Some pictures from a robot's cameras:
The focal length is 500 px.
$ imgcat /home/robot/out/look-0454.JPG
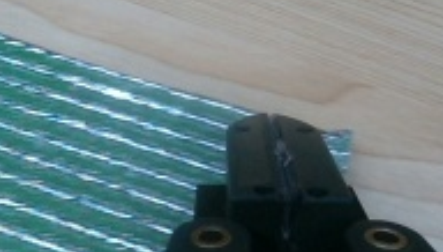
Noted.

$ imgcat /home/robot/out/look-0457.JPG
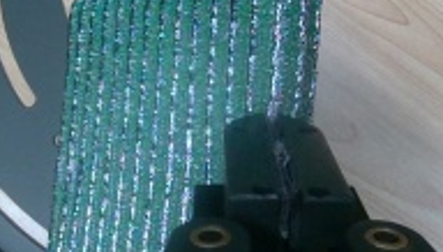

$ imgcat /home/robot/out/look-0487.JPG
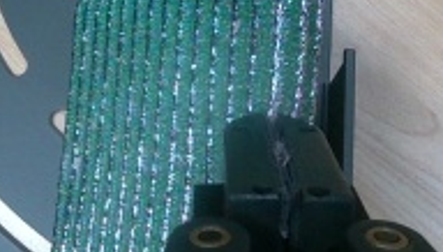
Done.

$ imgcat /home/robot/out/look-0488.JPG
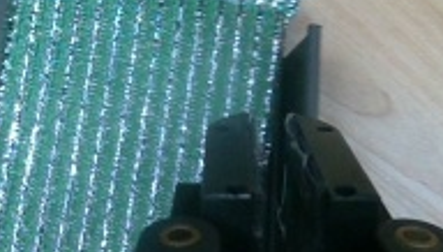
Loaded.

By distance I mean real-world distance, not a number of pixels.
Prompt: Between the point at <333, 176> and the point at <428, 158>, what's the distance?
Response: 11.3 cm

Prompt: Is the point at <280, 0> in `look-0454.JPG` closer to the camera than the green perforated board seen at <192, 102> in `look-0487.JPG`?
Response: no

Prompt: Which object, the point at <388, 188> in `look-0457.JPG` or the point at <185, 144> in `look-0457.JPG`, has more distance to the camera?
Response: the point at <388, 188> in `look-0457.JPG`

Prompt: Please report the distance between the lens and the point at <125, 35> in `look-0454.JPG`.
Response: 16.4 cm

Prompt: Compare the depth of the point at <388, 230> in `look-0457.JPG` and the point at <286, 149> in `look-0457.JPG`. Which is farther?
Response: the point at <286, 149> in `look-0457.JPG`

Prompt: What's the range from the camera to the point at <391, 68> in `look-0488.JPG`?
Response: 18.2 cm

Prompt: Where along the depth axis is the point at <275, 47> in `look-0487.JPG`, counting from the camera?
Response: 12.0 cm

